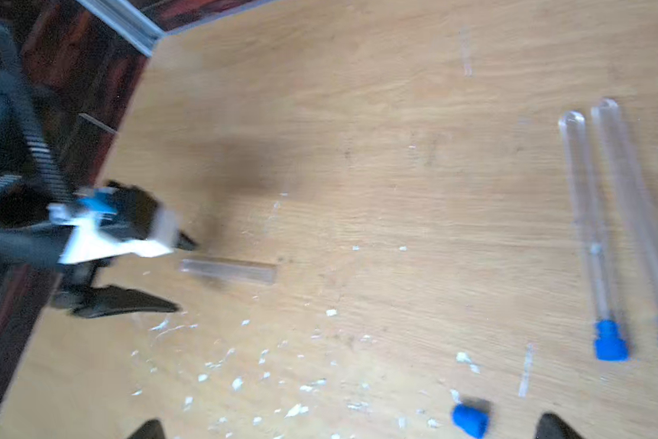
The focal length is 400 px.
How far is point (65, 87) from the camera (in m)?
0.721
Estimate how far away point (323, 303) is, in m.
0.356
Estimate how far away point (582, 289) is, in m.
0.252
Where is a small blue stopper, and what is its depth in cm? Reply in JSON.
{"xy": [608, 344], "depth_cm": 22.9}
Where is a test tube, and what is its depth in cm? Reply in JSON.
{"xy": [573, 125], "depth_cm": 29.0}
